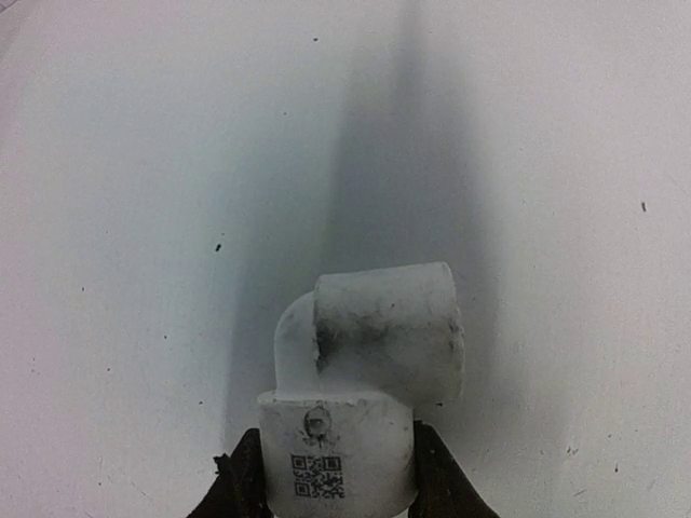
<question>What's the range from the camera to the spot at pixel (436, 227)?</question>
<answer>Maybe 108 mm.</answer>
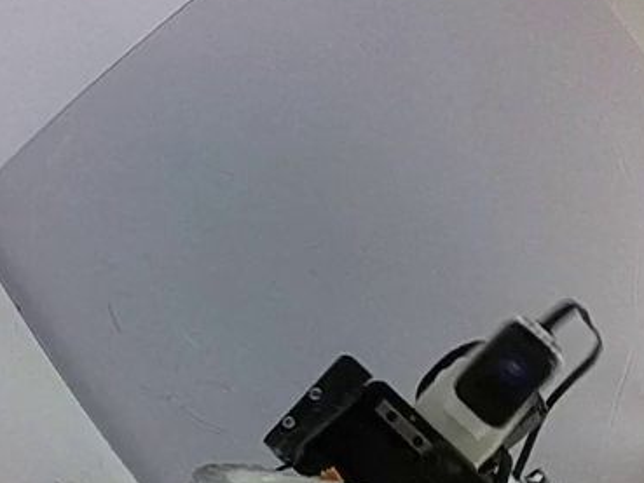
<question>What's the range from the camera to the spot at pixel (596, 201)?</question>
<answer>Maybe 755 mm.</answer>
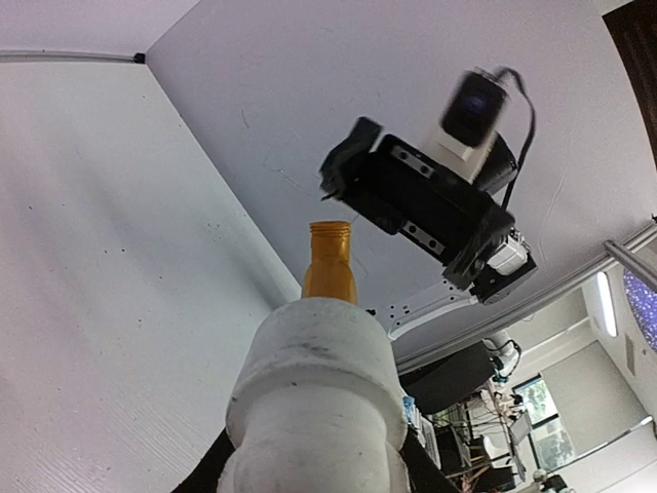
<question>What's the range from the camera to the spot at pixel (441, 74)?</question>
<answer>Maybe 634 mm.</answer>
